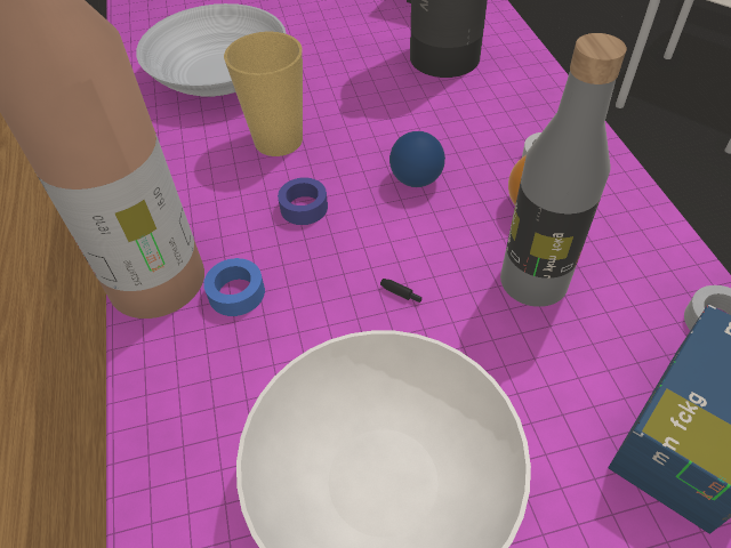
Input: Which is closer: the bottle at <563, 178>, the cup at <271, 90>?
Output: bottle
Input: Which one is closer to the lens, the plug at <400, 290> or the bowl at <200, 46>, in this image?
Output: plug
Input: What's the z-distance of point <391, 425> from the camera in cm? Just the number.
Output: 47.7
